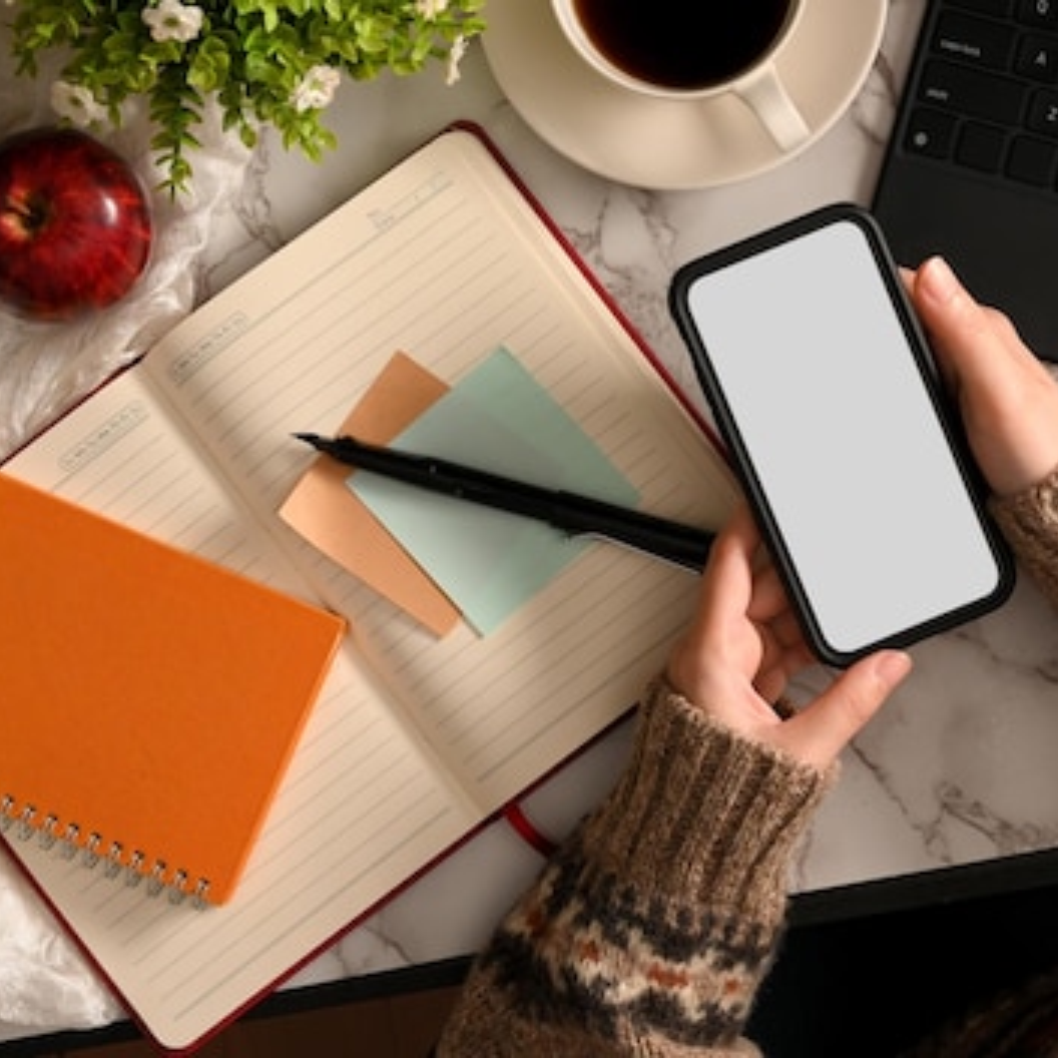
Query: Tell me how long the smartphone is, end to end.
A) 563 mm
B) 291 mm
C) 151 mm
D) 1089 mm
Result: C) 151 mm
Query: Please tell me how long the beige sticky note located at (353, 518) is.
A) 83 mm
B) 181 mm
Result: A) 83 mm
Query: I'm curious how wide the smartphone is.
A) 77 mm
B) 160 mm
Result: A) 77 mm
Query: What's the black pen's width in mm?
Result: 10 mm
